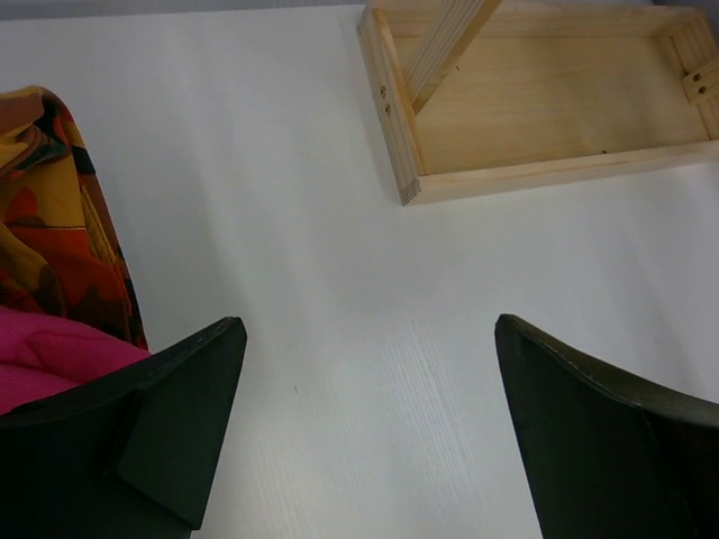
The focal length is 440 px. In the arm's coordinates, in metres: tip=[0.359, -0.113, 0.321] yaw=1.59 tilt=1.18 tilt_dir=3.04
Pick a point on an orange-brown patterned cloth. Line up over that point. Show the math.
Orange-brown patterned cloth: pixel (63, 268)
Spot straight below the gripper: (282, 376)
Error right in the picture ≈ -0.148 m
Error up in the picture ≈ 0.051 m
Picture right, in the arm's axes = (cos(yaw), sin(yaw)) = (cos(1.59), sin(1.59)) = (-0.019, 1.000)
Picture up, in the arm's axes = (-sin(yaw), cos(yaw)) = (-1.000, -0.019)
Move = error right · picture right + error up · picture up = -0.148 · (-0.019, 1.000) + 0.051 · (-1.000, -0.019) = (-0.048, -0.149) m
New position = tip + move = (0.359, -0.113) + (-0.048, -0.149) = (0.311, -0.262) m
Distance to move = √((-0.048)² + (-0.149)²) = 0.157 m
Already lined up (within 0.02 m)? 0.157 ≥ 0.02, so no
